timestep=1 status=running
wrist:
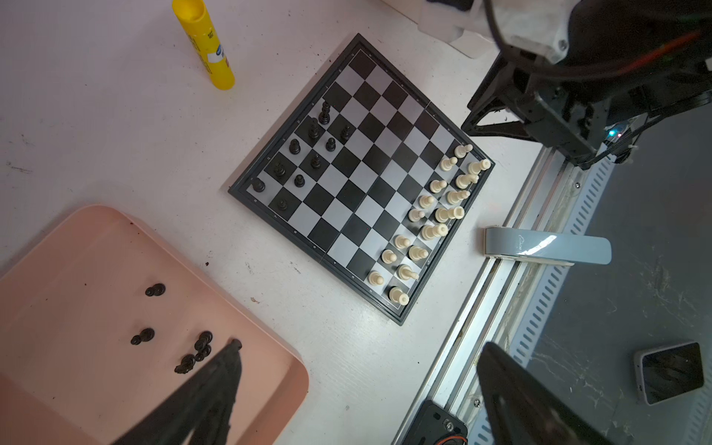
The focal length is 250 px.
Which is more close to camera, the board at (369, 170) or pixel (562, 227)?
board at (369, 170)
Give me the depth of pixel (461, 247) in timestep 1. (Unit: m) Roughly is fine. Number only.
0.36
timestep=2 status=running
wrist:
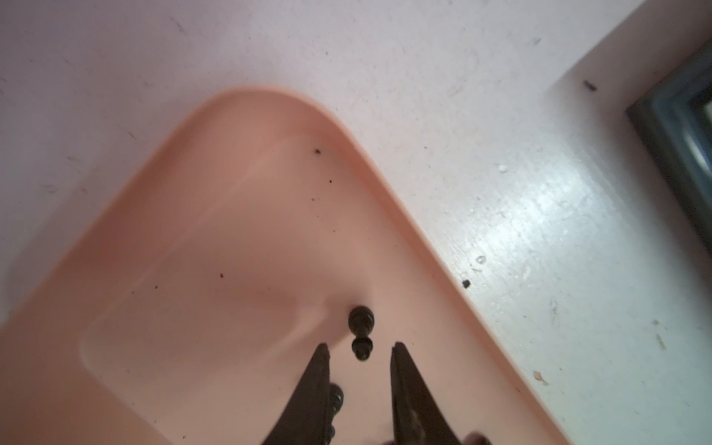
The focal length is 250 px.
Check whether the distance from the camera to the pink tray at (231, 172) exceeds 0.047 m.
Yes
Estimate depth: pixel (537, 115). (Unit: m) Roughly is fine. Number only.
0.09
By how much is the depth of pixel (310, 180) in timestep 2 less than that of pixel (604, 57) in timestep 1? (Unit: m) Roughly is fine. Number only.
0.04
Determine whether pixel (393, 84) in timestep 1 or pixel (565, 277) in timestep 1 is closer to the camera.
pixel (393, 84) in timestep 1
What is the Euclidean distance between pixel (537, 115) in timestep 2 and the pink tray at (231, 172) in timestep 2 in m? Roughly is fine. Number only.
0.12
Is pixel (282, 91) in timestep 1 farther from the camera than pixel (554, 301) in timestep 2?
Yes
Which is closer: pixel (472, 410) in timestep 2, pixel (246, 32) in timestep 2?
pixel (246, 32) in timestep 2
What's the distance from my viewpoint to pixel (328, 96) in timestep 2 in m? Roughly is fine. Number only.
0.09
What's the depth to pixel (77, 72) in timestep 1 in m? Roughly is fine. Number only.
0.27
